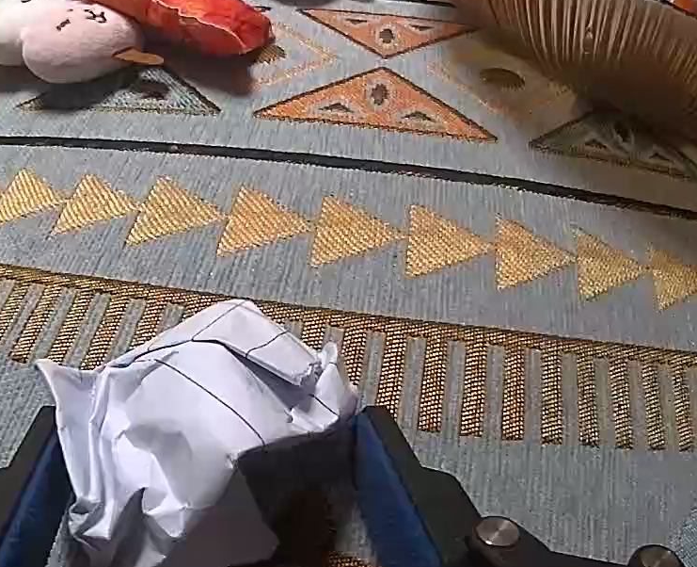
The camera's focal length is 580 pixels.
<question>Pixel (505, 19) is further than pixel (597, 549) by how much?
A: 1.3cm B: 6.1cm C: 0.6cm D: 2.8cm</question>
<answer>B</answer>
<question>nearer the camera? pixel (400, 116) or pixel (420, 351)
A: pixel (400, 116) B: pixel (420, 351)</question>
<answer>B</answer>
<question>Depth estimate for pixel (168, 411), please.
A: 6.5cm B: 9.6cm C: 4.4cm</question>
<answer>B</answer>
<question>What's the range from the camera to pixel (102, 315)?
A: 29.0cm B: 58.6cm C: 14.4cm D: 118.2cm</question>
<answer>C</answer>
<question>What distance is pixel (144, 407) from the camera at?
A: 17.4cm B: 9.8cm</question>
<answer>B</answer>
